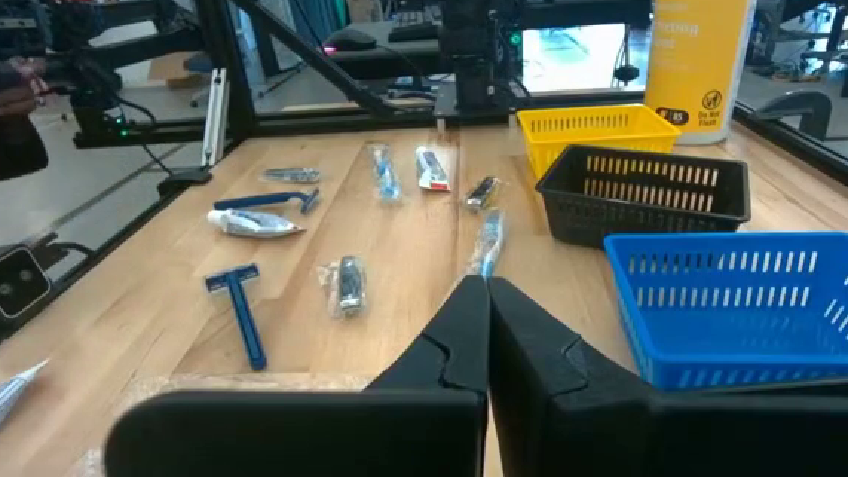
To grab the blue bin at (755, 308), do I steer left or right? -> Looks like right.
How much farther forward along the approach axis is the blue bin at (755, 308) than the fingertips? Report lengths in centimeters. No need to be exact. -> Approx. 18 centimeters.
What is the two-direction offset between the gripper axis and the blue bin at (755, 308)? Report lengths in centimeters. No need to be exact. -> You'd move 19 centimeters to the right and 11 centimeters down.
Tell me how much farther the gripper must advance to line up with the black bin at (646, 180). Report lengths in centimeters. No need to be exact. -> Roughly 35 centimeters ahead of the tips.
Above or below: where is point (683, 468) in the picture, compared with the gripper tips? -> Point (683, 468) appears below the gripper tips in the picture.
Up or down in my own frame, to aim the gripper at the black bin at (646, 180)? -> Shift down.
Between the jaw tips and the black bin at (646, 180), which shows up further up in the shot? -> In the shot, the black bin at (646, 180) appears further up.
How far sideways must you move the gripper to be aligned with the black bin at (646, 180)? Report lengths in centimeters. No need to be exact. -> Should be 18 centimeters to the right.
